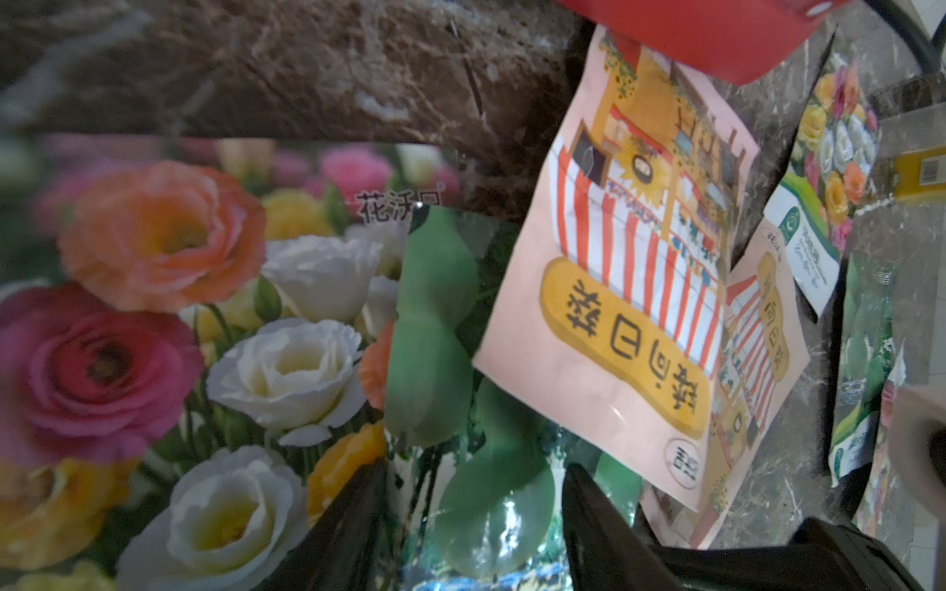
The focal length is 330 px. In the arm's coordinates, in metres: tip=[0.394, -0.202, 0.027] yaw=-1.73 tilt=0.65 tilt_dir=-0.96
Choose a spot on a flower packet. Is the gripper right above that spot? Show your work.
Flower packet: pixel (602, 341)
Spot straight below the gripper: (469, 482)
Error right in the picture ≈ 0.037 m
Error up in the picture ≈ 0.037 m
Picture right, in the arm's axes = (cos(yaw), sin(yaw)) = (cos(-1.73), sin(-1.73)) = (-0.159, -0.987)
Picture up, in the arm's axes = (-sin(yaw), cos(yaw)) = (0.987, -0.159)
Move = error right * picture right + error up * picture up = 0.037 * (-0.159, -0.987) + 0.037 * (0.987, -0.159) = (0.031, -0.042) m
Goal = tip + move = (0.394, -0.202) + (0.031, -0.042) = (0.425, -0.244) m
Length of the move = sqrt(0.031^2 + (-0.042)^2) = 0.052 m
Lined up (within 0.02 m)? 0.052 >= 0.02, so no
